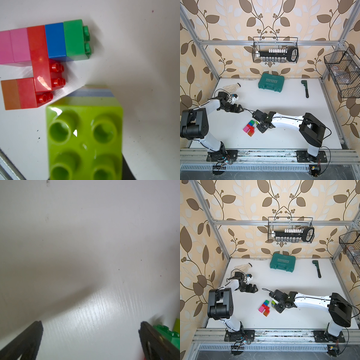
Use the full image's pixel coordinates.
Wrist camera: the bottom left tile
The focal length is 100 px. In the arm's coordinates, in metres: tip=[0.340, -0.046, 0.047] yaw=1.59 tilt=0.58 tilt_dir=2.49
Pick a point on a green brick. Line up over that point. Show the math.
Green brick: pixel (165, 333)
Spot straight below the gripper: (80, 311)
Error right in the picture ≈ 0.136 m
Error up in the picture ≈ -0.049 m
Picture right, in the arm's axes = (cos(yaw), sin(yaw)) = (cos(1.59), sin(1.59)) = (-0.019, 1.000)
Picture up, in the arm's axes = (-sin(yaw), cos(yaw)) = (-1.000, -0.019)
Move = error right × picture right + error up × picture up = 0.136 × (-0.019, 1.000) + (-0.049) × (-1.000, -0.019) = (0.046, 0.137) m
New position = tip + move = (0.340, -0.046) + (0.046, 0.137) = (0.386, 0.091) m
Distance to move = √(0.046² + 0.137²) = 0.145 m
Lined up to begin with (within 0.02 m)? 0.145 ≥ 0.02, so no
